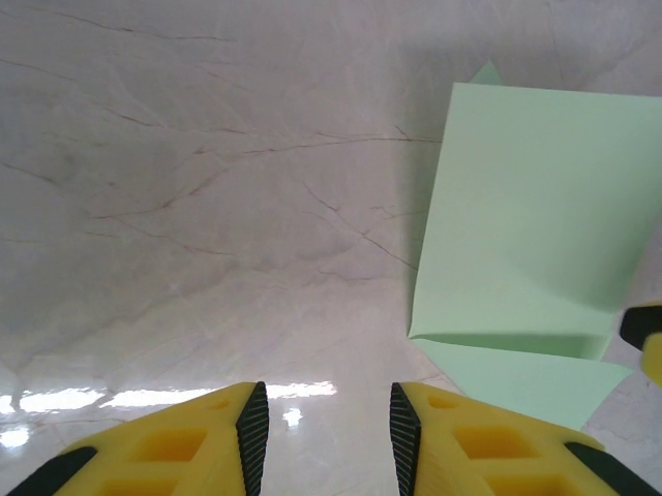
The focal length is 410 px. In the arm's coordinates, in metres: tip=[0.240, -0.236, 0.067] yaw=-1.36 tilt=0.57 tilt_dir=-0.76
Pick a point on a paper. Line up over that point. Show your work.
Paper: at (528, 207)
Spot straight below the gripper: (256, 335)
Offset right in the picture ≈ 0.102 m
Offset up in the picture ≈ 0.042 m
Picture right, in the arm's axes = (cos(yaw), sin(yaw)) = (cos(-1.36), sin(-1.36)) = (0.209, -0.978)
Picture up, in the arm's axes = (-sin(yaw), cos(yaw)) = (0.978, 0.209)
Move = offset right × picture right + offset up × picture up = 0.102 × (0.209, -0.978) + 0.042 × (0.978, 0.209) = (0.062, -0.091) m
Target = tip + move = (0.240, -0.236) + (0.062, -0.091) = (0.302, -0.327) m
Length of the move = √(0.062² + (-0.091)²) = 0.110 m
Lined up already (within 0.02 m)? 0.110 ≥ 0.02, so no
